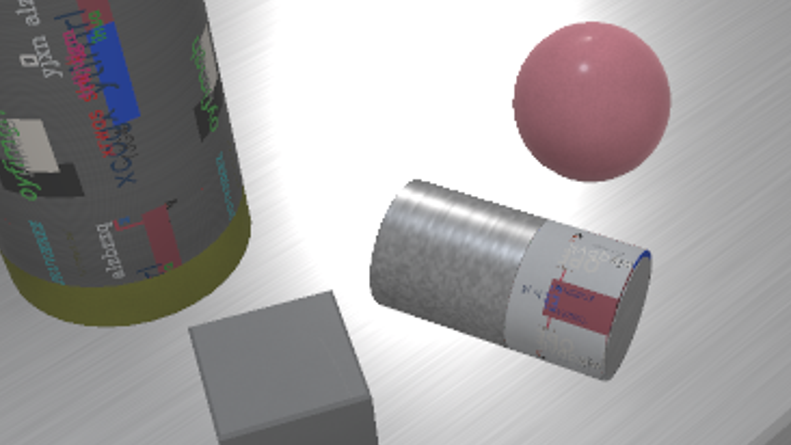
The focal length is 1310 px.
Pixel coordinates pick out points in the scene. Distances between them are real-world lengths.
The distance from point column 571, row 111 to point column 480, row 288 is 6.0 cm.
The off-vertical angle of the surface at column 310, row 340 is 90°.
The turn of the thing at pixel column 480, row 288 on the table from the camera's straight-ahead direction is 59°.
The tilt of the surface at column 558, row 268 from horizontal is 21°.
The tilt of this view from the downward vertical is 45°.
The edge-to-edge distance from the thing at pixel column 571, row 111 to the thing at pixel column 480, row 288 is 2.6 cm.
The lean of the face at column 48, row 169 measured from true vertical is 0°.
